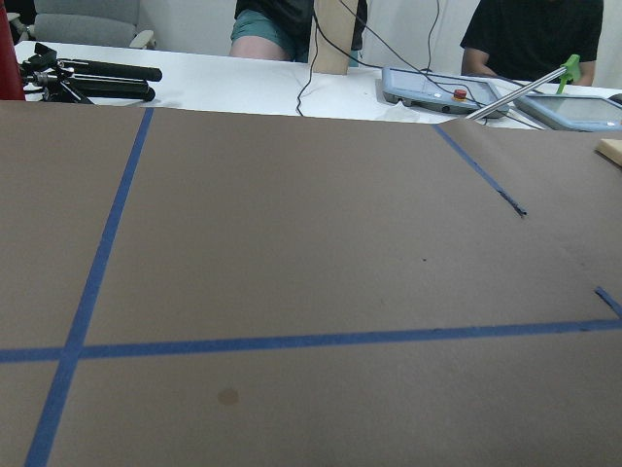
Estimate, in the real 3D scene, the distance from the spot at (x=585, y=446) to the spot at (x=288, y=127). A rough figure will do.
approx 46 cm
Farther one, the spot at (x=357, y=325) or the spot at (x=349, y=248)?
the spot at (x=349, y=248)
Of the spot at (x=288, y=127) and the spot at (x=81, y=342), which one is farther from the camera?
The spot at (x=288, y=127) is the more distant one.
